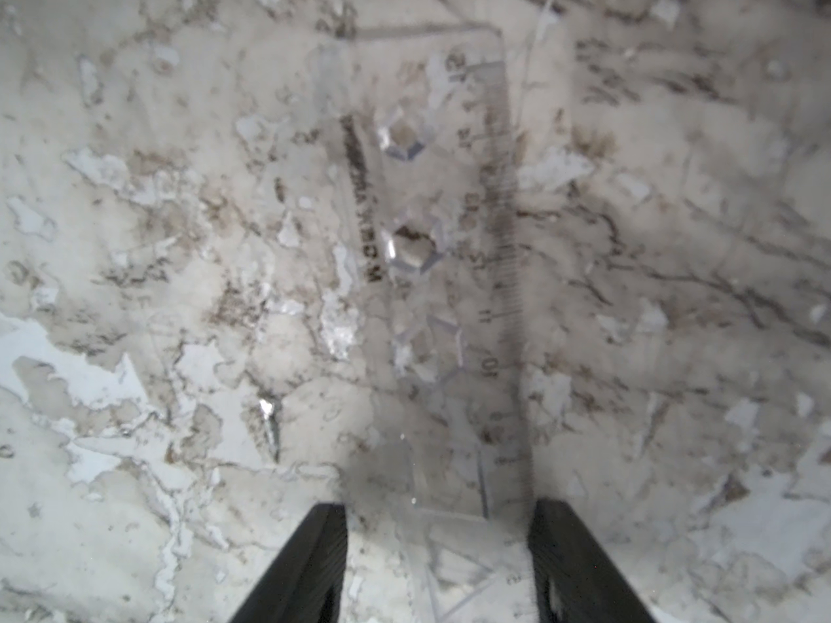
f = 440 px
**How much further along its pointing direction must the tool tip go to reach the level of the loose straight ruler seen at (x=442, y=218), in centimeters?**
About 1.4 cm

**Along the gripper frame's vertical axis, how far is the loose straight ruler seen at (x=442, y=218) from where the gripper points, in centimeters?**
Up: 6.2 cm

